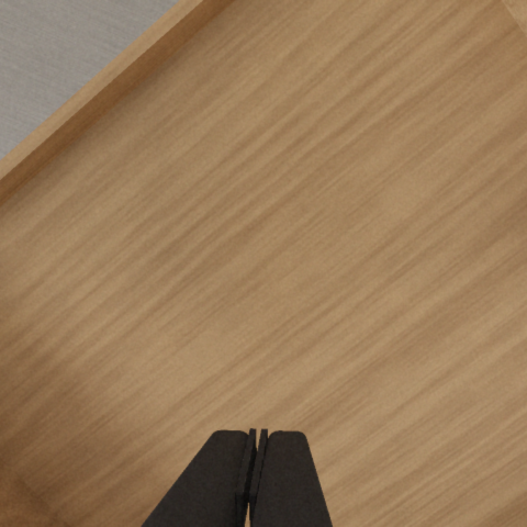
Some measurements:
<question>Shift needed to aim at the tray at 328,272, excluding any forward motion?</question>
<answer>Right 1.3 centimeters and up 2.5 centimeters.</answer>
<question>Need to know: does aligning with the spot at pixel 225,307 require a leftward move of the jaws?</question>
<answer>Yes.</answer>
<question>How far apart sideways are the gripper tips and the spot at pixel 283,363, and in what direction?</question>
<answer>Right 0.3 centimeters.</answer>
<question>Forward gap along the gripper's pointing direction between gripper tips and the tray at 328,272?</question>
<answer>About 3.1 centimeters.</answer>
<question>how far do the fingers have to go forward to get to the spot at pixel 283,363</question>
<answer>About 3.1 centimeters.</answer>
